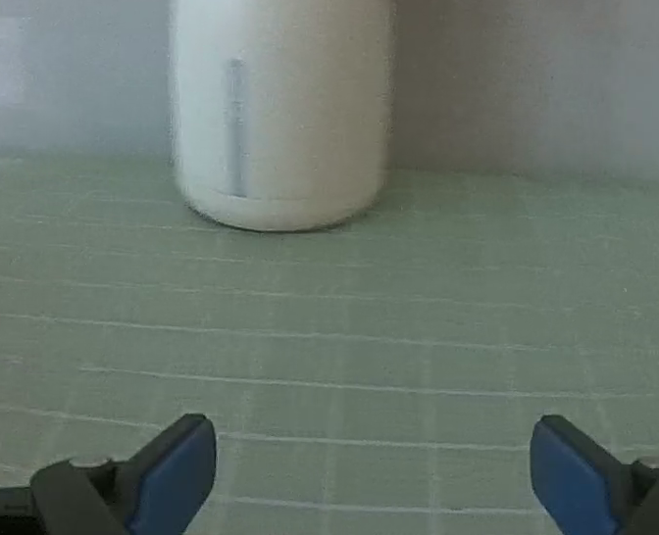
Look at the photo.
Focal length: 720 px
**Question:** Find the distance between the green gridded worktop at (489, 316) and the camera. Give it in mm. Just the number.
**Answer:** 351

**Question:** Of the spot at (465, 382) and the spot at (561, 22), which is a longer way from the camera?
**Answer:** spot at (561, 22)

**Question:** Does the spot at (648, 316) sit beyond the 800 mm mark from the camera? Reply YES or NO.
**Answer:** NO.

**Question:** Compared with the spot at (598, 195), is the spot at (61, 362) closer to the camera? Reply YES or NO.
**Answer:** YES.

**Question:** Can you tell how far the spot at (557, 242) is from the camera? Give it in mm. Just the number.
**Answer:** 418

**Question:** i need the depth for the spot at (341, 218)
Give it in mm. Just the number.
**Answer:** 428

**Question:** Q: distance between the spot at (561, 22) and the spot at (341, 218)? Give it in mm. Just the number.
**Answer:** 209

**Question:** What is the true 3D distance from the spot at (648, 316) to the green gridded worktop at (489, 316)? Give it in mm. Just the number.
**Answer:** 86

